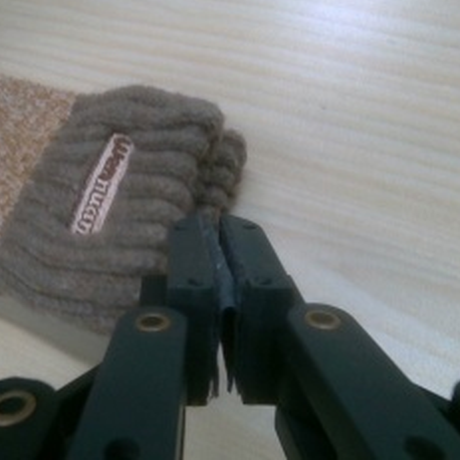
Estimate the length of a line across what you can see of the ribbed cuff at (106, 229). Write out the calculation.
Physical span ≈ 8.4 cm
Endpoints: (59, 313), (184, 96)
Apparent span = √((184 - 59)² + (313 - 96)²) = 250 px
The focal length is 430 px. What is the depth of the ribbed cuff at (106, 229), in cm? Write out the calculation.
Distance = focal length × physical span / apparent span = 430 × 8.4 / 250 = 14.4 cm
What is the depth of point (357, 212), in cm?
16.6
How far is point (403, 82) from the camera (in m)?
0.184
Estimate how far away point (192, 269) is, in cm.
8.0
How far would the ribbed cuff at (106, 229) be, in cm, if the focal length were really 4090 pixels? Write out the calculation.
Distance = focal length × physical span / apparent span = 4090 × 8.4 / 250 = 137.4 cm
